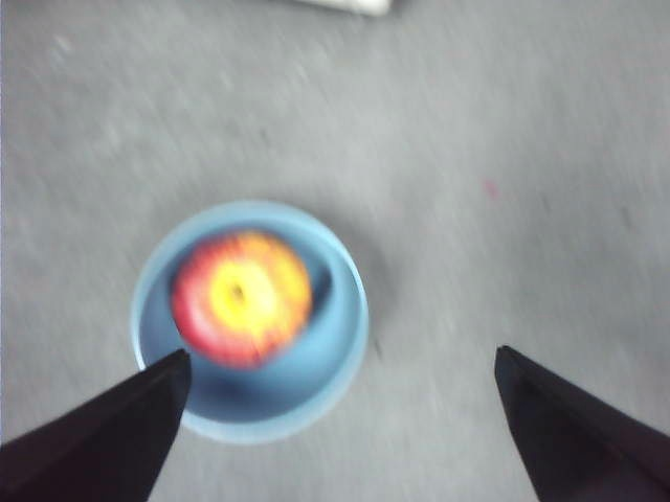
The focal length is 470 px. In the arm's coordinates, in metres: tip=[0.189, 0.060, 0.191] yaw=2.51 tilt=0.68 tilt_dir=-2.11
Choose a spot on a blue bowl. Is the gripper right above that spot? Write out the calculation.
Blue bowl: at (315, 392)
Where the gripper would land: (362, 382)
Gap right in the image ≈ -0.023 m
Gap up in the image ≈ -0.007 m
Image right, in the arm's axes = (cos(yaw), sin(yaw)) = (cos(2.51), sin(2.51)) = (-0.807, 0.590)
Image up, in the arm's axes = (-sin(yaw), cos(yaw)) = (-0.590, -0.807)
Move = gap right × image right + gap up × image up = -0.023 × (-0.807, 0.590) + (-0.007) × (-0.590, -0.807) = (0.023, -0.008) m
New position = tip + move = (0.189, 0.060) + (0.023, -0.008) = (0.212, 0.052) m
Distance to move = √(0.023² + (-0.008)²) = 0.024 m
Lined up (within 0.02 m)? 0.024 ≥ 0.02, so no
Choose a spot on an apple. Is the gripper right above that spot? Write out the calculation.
Apple: at (242, 298)
Where the gripper would land: (362, 382)
Gap right in the image ≈ -0.059 m
Gap up in the image ≈ 0.038 m
Image right, in the arm's axes = (cos(yaw), sin(yaw)) = (cos(2.51), sin(2.51)) = (-0.807, 0.590)
Image up, in the arm's axes = (-sin(yaw), cos(yaw)) = (-0.590, -0.807)
Move = gap right × image right + gap up × image up = -0.059 × (-0.807, 0.590) + 0.038 × (-0.590, -0.807) = (0.025, -0.065) m
New position = tip + move = (0.189, 0.060) + (0.025, -0.065) = (0.214, -0.005) m
Distance to move = √(0.025² + (-0.065)²) = 0.070 m
Lined up (within 0.02 m)? 0.070 ≥ 0.02, so no
